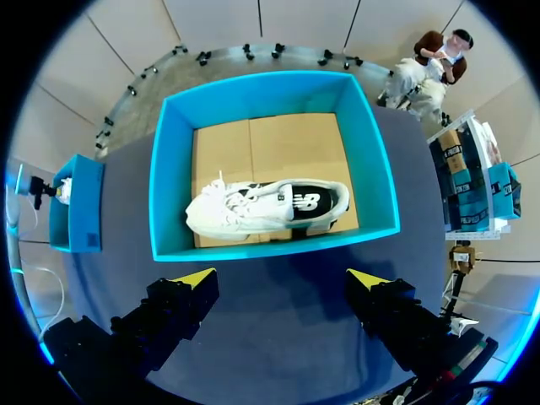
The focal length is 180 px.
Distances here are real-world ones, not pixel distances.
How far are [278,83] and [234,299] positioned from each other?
447 millimetres

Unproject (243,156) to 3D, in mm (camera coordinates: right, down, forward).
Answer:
(-83, -112, 370)

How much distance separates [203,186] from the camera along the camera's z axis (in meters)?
0.361

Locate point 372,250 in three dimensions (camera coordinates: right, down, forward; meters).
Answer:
(0.203, 0.095, 0.353)

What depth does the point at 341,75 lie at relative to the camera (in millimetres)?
253

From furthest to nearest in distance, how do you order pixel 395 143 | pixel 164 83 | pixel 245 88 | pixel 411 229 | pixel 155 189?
pixel 164 83 → pixel 395 143 → pixel 411 229 → pixel 245 88 → pixel 155 189

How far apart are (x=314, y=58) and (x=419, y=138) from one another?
165.7 centimetres

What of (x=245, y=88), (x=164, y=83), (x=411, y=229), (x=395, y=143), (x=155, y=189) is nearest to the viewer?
(x=155, y=189)

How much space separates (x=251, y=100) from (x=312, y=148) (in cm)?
17.0

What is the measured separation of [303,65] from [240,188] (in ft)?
5.749

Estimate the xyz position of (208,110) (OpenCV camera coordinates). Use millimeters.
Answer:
(-156, -209, 316)

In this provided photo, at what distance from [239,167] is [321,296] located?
0.330m

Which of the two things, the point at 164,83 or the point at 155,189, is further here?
the point at 164,83

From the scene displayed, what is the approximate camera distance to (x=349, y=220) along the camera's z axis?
35.5cm

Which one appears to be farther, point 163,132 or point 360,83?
point 360,83

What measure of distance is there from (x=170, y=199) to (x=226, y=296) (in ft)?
0.760

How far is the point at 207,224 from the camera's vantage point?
282 mm

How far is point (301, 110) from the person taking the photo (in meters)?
0.369

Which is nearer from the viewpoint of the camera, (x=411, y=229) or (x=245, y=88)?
(x=245, y=88)

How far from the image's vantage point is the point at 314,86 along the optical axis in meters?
0.288

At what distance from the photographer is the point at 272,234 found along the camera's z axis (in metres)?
0.353

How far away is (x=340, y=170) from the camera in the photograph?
36.9 cm

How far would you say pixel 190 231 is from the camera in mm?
338
